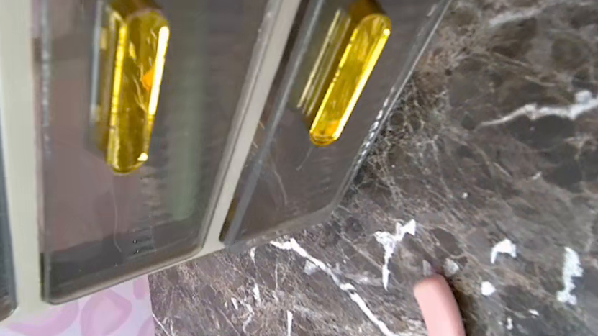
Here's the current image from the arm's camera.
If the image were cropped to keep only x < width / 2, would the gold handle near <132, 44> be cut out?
no
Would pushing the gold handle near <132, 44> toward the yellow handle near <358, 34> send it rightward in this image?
yes
